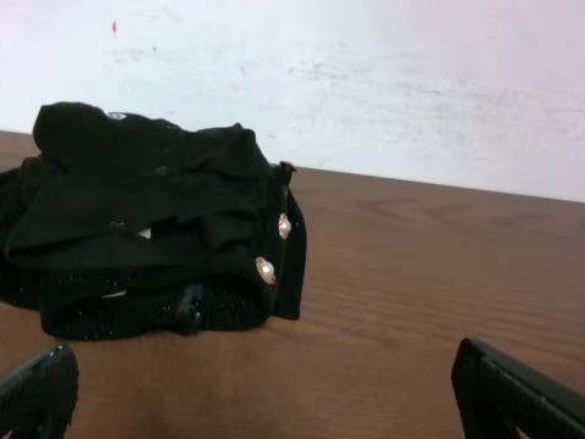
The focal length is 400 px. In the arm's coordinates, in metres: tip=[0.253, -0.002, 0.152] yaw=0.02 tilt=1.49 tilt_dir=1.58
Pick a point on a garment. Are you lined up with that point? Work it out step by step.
Garment: at (123, 231)
Where the gripper would land if lowered vertically: below the picture
Error right in the picture: about -0.089 m
Error up in the picture: about 0.188 m
Picture right, in the arm's axes = (cos(yaw), sin(yaw)) = (cos(0.02), sin(0.02)) = (1.000, 0.020)
Picture up, in the arm's axes = (-sin(yaw), cos(yaw)) = (-0.020, 1.000)
Move = error right * picture right + error up * picture up = -0.089 * (1.000, 0.020) + 0.188 * (-0.020, 1.000) = (-0.093, 0.186) m
Goal = tip + move = (0.253, -0.002) + (-0.093, 0.186) = (0.160, 0.184) m
Distance to move = sqrt((-0.093)^2 + 0.186^2) = 0.208 m
Lined up (within 0.02 m)? 0.208 >= 0.02, so no
